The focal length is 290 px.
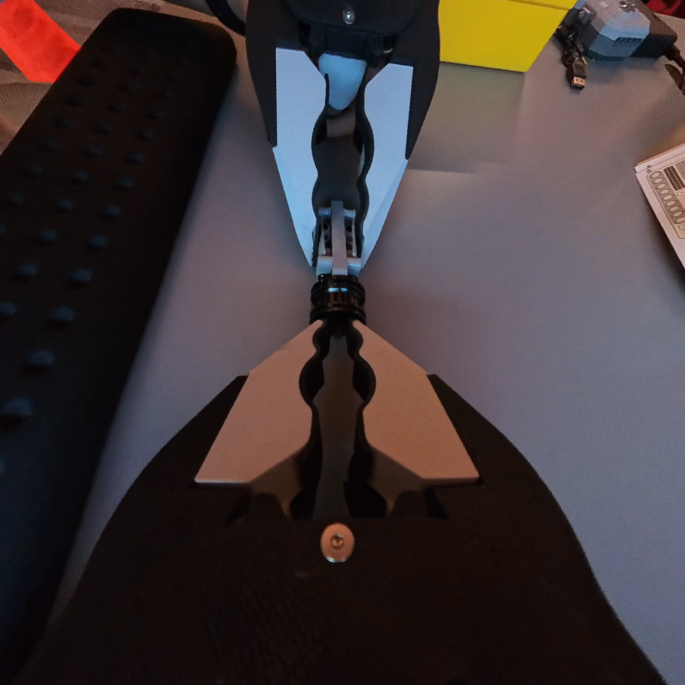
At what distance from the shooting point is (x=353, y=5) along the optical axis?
0.435ft

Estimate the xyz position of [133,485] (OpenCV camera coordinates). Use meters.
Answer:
(-0.046, 0.031, 0.063)

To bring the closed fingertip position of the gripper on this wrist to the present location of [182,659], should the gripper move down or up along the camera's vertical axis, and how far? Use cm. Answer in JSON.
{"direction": "down", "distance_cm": 5.6}

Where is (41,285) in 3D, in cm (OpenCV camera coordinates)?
(-14.2, -2.7, 13.5)

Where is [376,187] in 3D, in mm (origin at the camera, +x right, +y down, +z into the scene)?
(19, -87, 161)

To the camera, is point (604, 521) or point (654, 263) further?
point (654, 263)

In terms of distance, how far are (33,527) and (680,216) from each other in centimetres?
43.1

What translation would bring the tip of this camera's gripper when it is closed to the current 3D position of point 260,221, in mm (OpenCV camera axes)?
(-53, -68, 40)

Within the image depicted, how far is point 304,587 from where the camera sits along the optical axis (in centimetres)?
4.5

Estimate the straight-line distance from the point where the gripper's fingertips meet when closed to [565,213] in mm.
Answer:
221

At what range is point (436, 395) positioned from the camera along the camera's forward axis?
8.6cm

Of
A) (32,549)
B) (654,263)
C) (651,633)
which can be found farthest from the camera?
(654,263)

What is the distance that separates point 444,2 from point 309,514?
410 mm

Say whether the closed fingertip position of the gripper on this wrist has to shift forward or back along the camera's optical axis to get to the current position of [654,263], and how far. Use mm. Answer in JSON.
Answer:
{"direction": "forward", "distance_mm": 72}

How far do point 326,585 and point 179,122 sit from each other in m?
0.258

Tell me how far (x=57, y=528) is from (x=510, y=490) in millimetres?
160

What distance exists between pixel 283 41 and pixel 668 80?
0.505 metres

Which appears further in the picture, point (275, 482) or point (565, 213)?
point (565, 213)

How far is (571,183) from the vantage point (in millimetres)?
250

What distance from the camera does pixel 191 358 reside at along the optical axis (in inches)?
6.01

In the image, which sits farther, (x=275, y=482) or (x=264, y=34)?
(x=264, y=34)

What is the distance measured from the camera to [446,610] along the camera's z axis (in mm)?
43

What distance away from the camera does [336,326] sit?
0.148 metres

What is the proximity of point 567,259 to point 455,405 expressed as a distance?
0.205m

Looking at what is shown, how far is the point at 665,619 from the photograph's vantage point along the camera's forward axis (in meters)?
0.134

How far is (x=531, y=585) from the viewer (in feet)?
0.148

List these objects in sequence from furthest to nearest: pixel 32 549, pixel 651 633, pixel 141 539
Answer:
1. pixel 651 633
2. pixel 32 549
3. pixel 141 539
